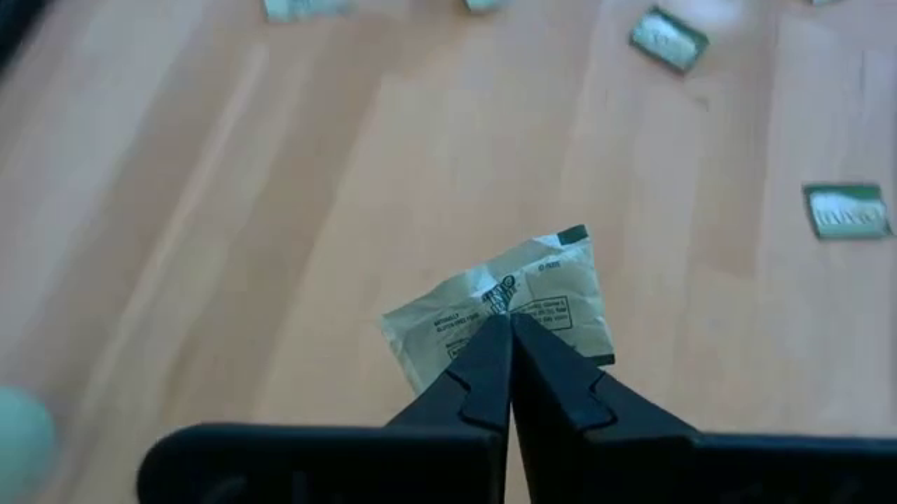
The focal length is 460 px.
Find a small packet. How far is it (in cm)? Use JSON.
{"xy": [537, 280], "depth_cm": 10.5}
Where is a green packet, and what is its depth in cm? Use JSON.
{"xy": [845, 205], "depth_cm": 32.2}
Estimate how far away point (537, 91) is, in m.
0.330
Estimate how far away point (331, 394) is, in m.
0.259
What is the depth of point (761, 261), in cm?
30.5
